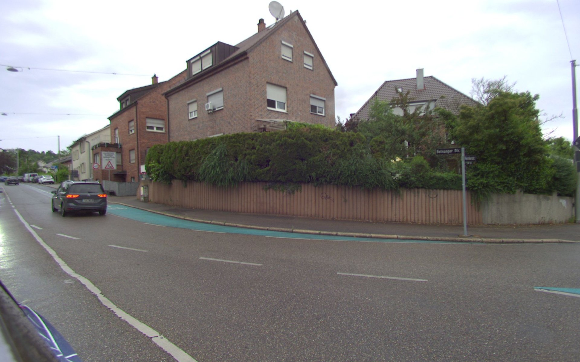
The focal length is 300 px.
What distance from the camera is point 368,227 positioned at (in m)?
11.7

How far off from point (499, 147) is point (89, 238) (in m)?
16.0

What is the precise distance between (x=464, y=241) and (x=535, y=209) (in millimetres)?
8419

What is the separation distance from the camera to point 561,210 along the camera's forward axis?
1574 cm

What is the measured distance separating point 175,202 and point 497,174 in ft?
56.8

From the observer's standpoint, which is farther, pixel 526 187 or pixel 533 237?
pixel 526 187

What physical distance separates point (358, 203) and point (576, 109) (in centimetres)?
1381

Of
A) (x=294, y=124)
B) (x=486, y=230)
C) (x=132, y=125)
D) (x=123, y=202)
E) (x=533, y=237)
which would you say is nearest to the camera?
(x=533, y=237)

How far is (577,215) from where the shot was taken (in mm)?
16913

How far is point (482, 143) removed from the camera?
514 inches

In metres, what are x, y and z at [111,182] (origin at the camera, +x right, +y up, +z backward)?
(-18.46, -0.26, -31.90)

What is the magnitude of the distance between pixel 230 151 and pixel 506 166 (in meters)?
12.9

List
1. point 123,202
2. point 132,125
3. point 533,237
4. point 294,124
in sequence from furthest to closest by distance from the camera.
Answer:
1. point 132,125
2. point 123,202
3. point 294,124
4. point 533,237

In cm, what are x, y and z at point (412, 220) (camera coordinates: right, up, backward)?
(578, -181, -1373)

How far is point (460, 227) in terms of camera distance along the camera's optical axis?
12771 mm

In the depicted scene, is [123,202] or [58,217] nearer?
[58,217]

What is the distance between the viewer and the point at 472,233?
1072cm

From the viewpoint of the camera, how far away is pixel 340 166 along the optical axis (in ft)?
44.4

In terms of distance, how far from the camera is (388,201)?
45.2 feet

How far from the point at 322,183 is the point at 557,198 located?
1242 centimetres

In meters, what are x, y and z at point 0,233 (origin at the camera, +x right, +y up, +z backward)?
(-9.04, -1.65, -9.54)

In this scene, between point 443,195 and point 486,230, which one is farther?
point 443,195

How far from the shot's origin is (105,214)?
46.8ft
